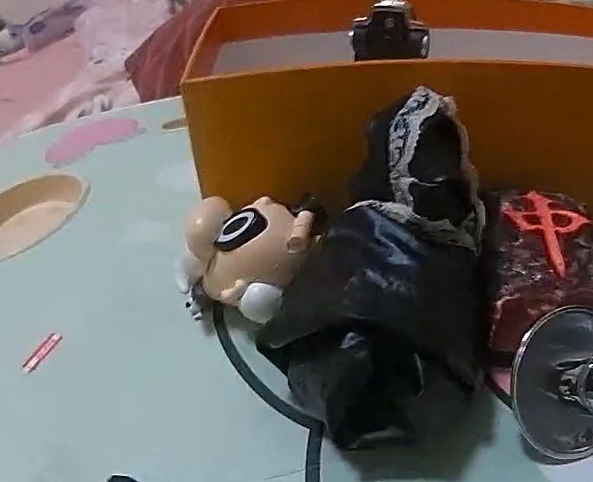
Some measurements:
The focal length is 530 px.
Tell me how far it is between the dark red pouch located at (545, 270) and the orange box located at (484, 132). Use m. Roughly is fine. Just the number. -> 0.05
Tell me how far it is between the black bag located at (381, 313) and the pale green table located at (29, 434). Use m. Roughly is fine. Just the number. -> 0.11
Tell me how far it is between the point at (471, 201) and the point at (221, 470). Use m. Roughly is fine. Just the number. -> 0.09
